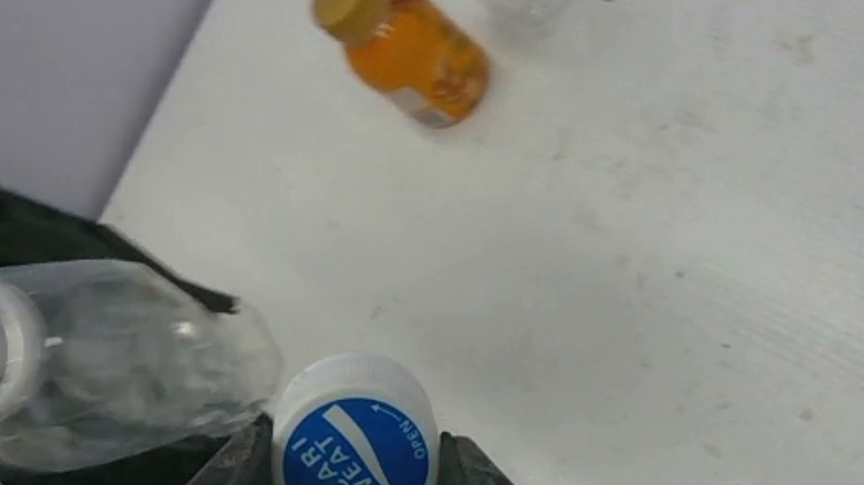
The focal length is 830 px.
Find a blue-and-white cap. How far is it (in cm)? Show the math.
Pixel: (355, 474)
Edge pixels: (275, 449), (438, 449)
Span in the image = 438 − 275 = 163 px
Actual span ≈ 2.8 cm
Depth = focal length × actual span ÷ span in the image = 830 × 2.8 ÷ 163 = 14.3 cm
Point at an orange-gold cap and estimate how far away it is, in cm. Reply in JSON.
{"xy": [342, 0], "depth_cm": 46.3}
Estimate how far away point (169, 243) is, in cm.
71.8
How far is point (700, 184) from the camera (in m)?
0.43
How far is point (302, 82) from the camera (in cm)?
65.2
